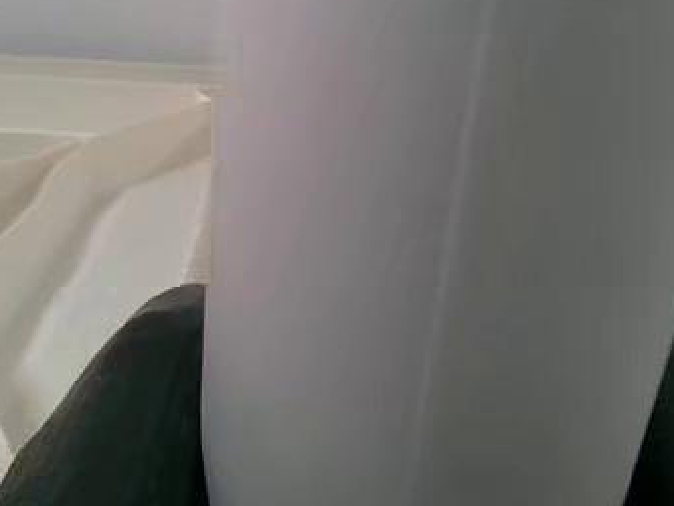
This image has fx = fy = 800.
need distance the point at (522, 447) to the point at (180, 400)
Use mm. Answer in JSON.
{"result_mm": 27}
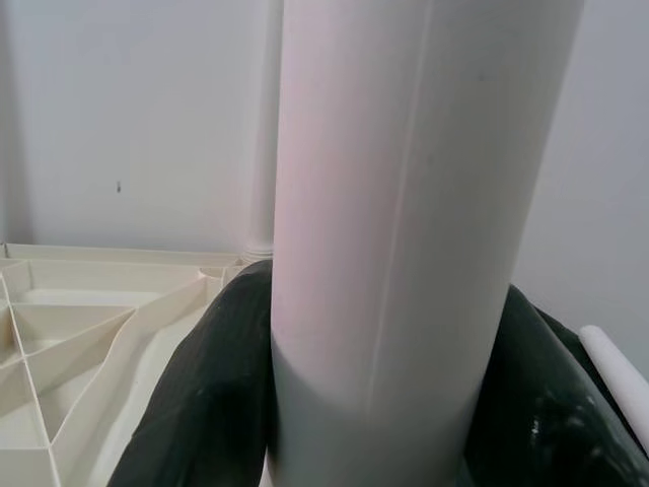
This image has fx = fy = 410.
need distance the point at (16, 308) to the point at (390, 473)
Use mm. Answer in JSON.
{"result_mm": 397}
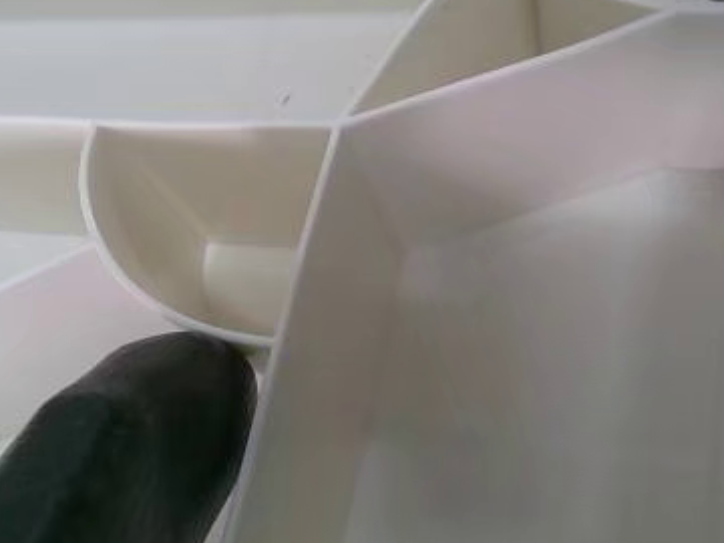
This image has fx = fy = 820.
need distance the point at (208, 427) to the point at (206, 190)
Use mm. Answer in JSON.
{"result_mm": 43}
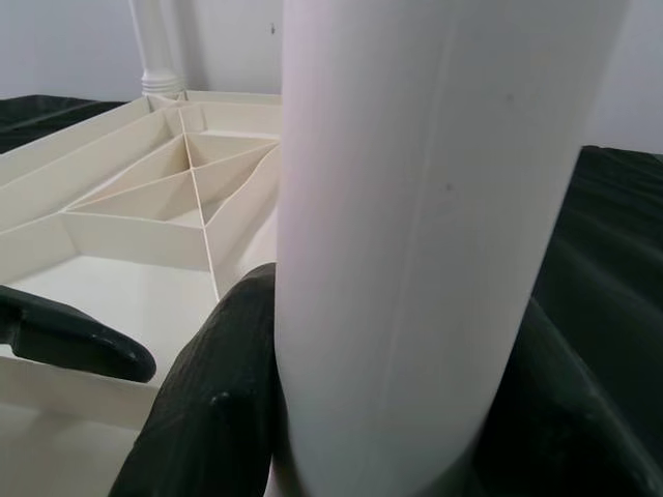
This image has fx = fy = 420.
need distance the point at (497, 90) to the point at (618, 261)
Use mm. Answer in JSON.
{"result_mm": 270}
